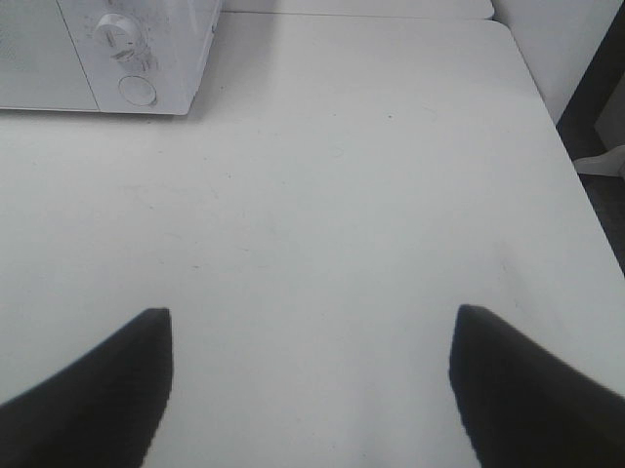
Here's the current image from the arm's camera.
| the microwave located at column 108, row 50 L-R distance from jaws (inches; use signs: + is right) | -7 |
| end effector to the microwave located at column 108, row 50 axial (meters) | 0.36 |
